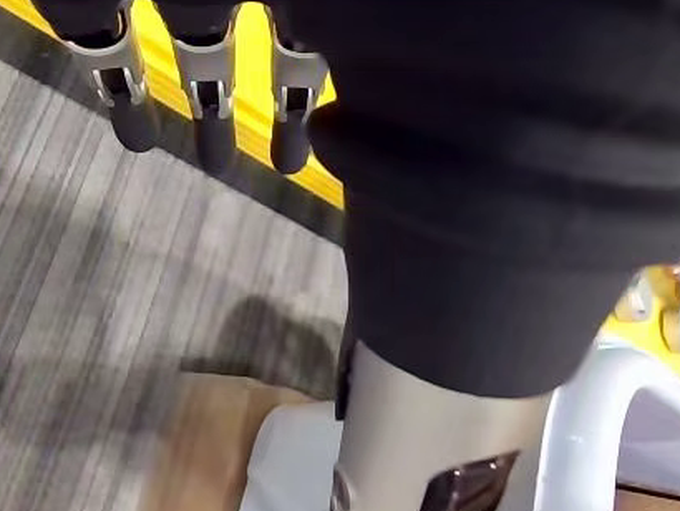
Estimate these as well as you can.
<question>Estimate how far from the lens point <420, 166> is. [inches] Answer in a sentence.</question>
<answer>Measured from the camera, point <420, 166> is 2.4 in away.</answer>
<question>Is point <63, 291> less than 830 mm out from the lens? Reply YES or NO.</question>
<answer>YES.</answer>
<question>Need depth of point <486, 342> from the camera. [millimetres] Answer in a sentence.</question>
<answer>The distance between the lens and point <486, 342> is 72 mm.</answer>
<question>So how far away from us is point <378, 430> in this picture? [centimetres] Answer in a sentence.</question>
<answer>Point <378, 430> appears at a camera distance of 9.7 cm.</answer>
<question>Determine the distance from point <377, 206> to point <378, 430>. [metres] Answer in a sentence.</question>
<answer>A straight line from point <377, 206> to point <378, 430> would be 0.049 m long.</answer>
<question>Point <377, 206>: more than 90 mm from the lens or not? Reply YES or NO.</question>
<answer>NO.</answer>
